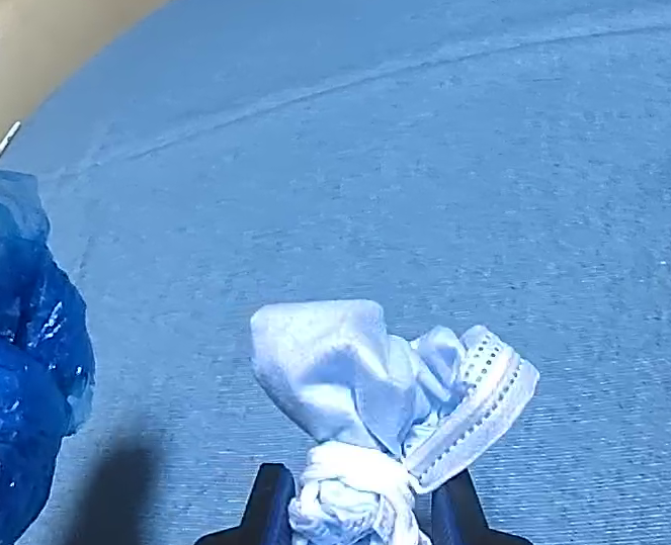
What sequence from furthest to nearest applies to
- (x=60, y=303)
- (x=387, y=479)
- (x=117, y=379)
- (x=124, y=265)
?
1. (x=124, y=265)
2. (x=117, y=379)
3. (x=60, y=303)
4. (x=387, y=479)

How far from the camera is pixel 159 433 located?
0.27m

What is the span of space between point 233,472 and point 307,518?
144 mm

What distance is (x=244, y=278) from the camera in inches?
12.28

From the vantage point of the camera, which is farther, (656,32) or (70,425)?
(656,32)

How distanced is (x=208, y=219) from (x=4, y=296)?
18.6 centimetres

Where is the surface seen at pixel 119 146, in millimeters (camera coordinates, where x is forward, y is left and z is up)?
(509, 186, 111)

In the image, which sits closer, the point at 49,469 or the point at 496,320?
the point at 49,469

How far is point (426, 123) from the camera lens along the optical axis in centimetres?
32.8

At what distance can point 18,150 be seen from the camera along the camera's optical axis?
0.67 meters

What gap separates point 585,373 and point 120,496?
0.20 m

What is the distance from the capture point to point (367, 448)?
4.71 inches

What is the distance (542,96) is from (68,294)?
244mm

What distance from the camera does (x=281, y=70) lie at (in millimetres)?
454

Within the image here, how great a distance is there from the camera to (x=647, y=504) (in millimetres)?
160

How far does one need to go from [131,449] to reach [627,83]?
30.2cm

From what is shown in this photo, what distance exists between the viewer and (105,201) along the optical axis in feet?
1.47

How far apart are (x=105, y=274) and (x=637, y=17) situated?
363 millimetres

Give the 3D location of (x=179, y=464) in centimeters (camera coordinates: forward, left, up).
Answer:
(25.3, 6.8, -8.2)

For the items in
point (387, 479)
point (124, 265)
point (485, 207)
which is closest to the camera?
point (387, 479)

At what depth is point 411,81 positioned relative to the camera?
14.30 inches

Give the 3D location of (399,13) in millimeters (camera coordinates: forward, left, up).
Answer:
(435, -46, 194)

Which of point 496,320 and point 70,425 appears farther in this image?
point 496,320
